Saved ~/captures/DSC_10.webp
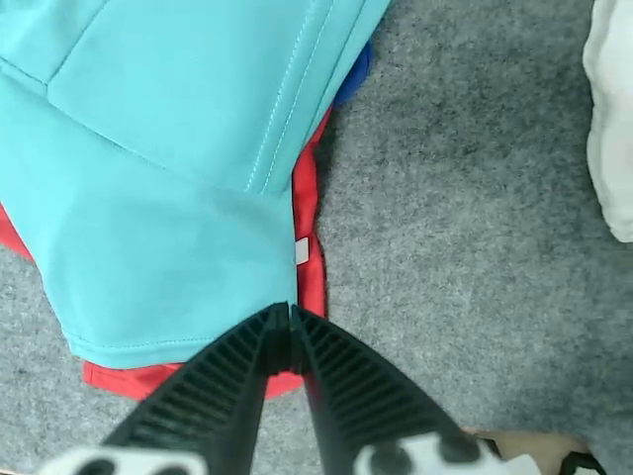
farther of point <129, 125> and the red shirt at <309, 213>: The red shirt at <309, 213>
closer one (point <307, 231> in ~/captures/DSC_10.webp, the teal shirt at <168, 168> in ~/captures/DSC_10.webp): The teal shirt at <168, 168> in ~/captures/DSC_10.webp
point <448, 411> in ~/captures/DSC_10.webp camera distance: 25.1 cm
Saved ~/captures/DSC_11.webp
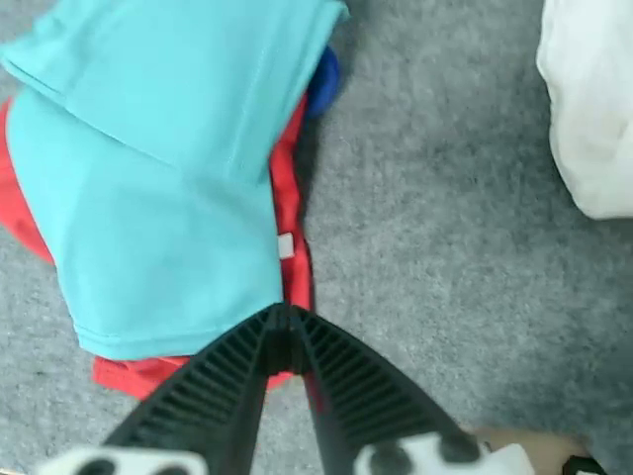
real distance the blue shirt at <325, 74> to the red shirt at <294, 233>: 8.6 cm
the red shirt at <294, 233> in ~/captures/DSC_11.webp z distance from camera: 25.3 cm
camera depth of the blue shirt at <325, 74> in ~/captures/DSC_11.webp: 22.8 cm
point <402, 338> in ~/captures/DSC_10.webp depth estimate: 24.9 cm
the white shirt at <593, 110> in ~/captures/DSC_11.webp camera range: 21.0 cm
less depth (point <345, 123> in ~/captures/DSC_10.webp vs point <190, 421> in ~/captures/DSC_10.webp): Point <190, 421> in ~/captures/DSC_10.webp
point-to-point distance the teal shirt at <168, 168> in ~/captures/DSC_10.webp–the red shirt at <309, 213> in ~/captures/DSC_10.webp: 7.3 cm
